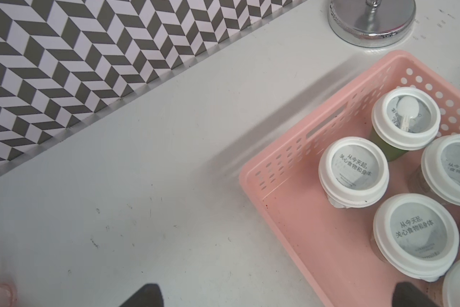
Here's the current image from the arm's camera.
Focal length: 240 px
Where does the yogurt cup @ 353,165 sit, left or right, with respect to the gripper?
right

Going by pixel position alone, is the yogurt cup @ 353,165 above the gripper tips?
yes

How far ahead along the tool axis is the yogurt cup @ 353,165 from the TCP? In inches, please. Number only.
6.3

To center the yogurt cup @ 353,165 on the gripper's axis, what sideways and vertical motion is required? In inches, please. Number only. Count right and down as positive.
3.8, 1.7

